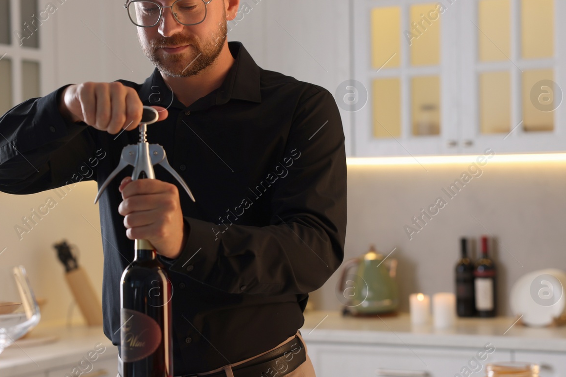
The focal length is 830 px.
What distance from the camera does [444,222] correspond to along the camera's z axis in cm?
332

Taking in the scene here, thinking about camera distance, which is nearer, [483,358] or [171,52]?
[171,52]

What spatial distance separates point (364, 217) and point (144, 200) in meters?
2.50

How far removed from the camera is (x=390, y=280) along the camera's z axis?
129 inches

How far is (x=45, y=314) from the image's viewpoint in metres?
3.32

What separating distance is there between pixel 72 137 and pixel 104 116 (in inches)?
11.3

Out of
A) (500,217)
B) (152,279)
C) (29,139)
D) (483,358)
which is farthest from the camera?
(500,217)

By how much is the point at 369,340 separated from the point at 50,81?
1.46 metres

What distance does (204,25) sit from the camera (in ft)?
4.76

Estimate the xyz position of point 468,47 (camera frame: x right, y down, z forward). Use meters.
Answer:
(0.66, -0.50, 2.99)

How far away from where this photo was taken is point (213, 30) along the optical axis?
58.4 inches

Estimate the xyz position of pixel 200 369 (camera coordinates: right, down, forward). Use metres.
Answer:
(-0.14, 0.30, 1.37)

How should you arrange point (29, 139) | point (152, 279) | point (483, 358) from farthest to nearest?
point (483, 358) → point (29, 139) → point (152, 279)

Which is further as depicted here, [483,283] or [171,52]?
[483,283]

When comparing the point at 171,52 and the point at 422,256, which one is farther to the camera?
the point at 422,256

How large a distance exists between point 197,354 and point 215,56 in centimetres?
54

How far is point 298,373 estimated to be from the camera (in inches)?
57.7

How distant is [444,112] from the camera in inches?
119

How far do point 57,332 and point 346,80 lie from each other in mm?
1459

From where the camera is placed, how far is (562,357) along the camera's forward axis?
2658mm

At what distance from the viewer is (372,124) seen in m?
3.12

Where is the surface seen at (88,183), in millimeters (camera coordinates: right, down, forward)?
(-837, -23, 3534)

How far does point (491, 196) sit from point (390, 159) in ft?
1.36
